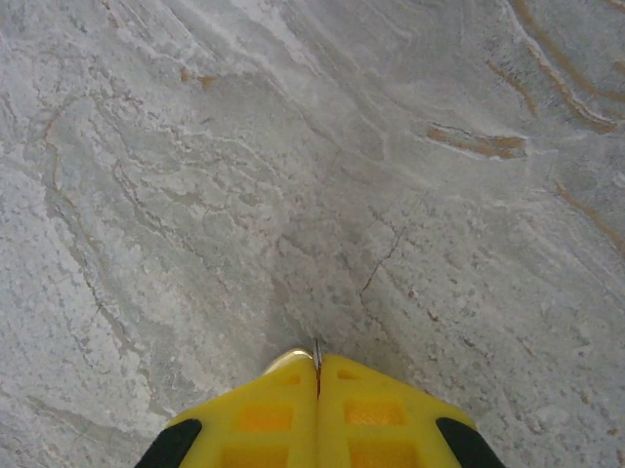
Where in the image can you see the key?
[316, 353]

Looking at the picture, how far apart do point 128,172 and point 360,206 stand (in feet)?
0.236

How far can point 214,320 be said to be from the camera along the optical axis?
110mm

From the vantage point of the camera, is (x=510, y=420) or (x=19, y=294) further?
(x=19, y=294)

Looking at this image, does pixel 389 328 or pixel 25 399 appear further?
pixel 25 399

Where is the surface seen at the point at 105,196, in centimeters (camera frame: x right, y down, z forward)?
(-6.5, -1.2, 11.8)

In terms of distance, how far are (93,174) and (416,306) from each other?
105 millimetres

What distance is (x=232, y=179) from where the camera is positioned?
11.0cm

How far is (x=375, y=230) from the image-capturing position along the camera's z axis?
0.101 meters

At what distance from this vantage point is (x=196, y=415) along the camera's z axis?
0.217ft

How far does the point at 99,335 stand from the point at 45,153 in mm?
62

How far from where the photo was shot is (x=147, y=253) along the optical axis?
115 millimetres

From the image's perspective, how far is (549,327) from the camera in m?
0.092

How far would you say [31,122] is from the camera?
0.124 m

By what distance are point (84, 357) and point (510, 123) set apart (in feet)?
0.461

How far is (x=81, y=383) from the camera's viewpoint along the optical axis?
119 mm

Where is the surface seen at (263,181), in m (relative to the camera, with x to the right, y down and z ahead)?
(-0.014, -0.015, 0.108)

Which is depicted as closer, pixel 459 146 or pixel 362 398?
pixel 362 398
